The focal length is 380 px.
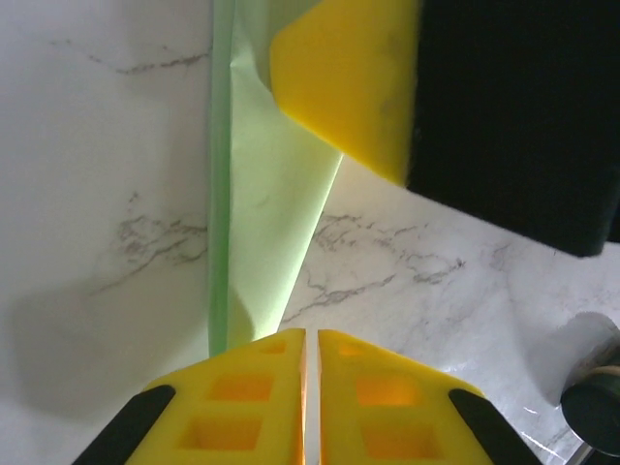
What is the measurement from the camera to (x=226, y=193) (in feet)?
0.297

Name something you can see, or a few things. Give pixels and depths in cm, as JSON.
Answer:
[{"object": "marble table", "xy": [98, 144], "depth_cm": 7.5}]

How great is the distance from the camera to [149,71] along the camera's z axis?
77 millimetres

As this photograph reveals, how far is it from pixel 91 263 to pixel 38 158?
0.074ft

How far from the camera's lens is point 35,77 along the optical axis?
0.221 feet

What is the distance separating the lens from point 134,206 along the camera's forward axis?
0.264ft

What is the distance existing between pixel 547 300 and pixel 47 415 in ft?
0.715

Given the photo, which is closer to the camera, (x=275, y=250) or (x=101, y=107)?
(x=101, y=107)

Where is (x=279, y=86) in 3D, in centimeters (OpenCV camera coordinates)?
(-0.6, -3.1, 8.2)

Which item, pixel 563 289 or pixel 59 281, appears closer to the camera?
pixel 59 281

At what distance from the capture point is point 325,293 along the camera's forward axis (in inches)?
4.52

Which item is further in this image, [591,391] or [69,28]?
[591,391]

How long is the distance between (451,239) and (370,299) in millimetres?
43

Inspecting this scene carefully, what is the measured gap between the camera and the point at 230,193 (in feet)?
0.298

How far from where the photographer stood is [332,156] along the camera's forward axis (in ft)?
0.338

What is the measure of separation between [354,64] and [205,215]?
0.049 metres

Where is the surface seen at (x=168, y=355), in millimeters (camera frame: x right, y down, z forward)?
(-34, 30, 92)

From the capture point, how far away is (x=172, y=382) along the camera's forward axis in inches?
2.55
